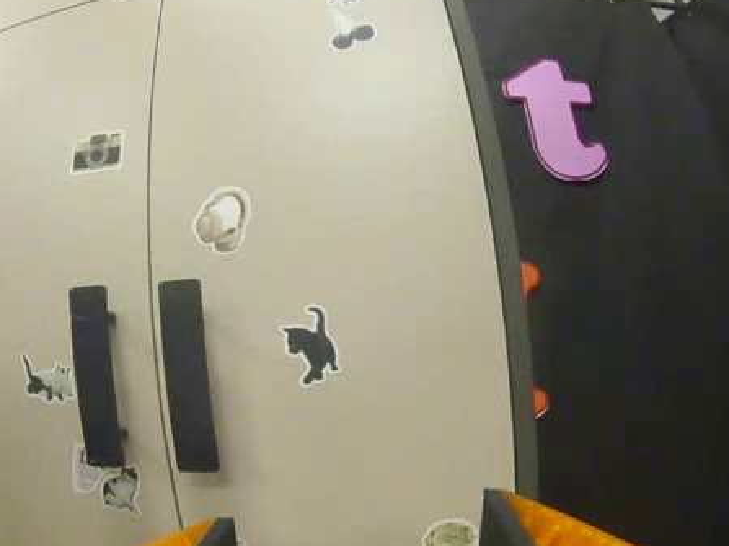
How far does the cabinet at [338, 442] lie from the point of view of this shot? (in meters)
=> 0.360 m
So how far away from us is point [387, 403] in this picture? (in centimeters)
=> 36.5 cm
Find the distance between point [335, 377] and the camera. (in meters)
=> 0.367 m
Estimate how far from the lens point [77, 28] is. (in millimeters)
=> 439 mm
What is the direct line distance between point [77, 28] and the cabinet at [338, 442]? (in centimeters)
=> 52.9 cm
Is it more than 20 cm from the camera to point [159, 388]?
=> Yes
